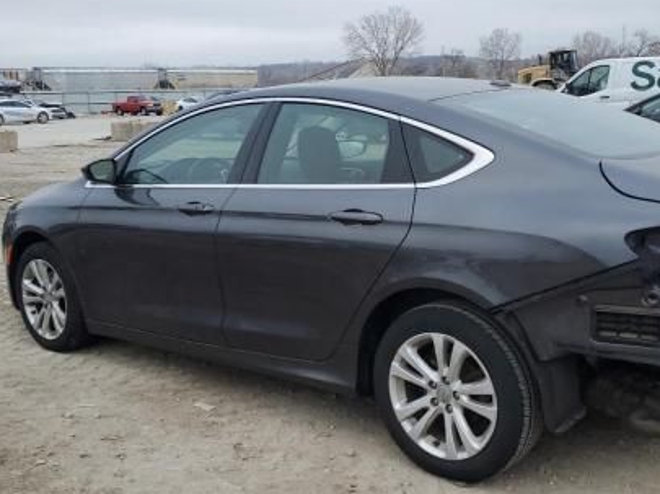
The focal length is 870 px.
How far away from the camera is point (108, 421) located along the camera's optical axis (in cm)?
432

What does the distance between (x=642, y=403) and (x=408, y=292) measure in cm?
101

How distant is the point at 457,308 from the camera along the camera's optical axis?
3.38 meters

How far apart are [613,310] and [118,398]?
8.86 feet

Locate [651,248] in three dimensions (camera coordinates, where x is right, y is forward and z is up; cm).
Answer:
(110, 296, -1)

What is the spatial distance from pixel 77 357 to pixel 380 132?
2.53 metres

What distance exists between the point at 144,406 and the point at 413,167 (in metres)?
1.93

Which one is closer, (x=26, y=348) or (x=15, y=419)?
(x=15, y=419)

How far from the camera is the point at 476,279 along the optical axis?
3.29 meters

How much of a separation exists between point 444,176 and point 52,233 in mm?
2693

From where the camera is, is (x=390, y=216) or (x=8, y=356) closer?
(x=390, y=216)

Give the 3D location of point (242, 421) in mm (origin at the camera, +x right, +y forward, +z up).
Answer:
(-426, 4254, -847)

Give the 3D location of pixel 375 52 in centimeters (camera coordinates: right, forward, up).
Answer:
(277, 5299, 1171)

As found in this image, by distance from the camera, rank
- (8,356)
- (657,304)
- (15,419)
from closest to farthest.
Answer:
(657,304), (15,419), (8,356)

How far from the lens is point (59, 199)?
207 inches

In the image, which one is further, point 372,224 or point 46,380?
point 46,380

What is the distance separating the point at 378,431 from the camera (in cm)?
409

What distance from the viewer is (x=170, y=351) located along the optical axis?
4.70 meters

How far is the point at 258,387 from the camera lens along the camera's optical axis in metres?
4.69

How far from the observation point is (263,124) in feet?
14.0

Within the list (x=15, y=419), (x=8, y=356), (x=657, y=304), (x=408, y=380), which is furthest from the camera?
(x=8, y=356)

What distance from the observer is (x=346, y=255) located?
3.71 meters

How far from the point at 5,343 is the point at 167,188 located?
1832mm
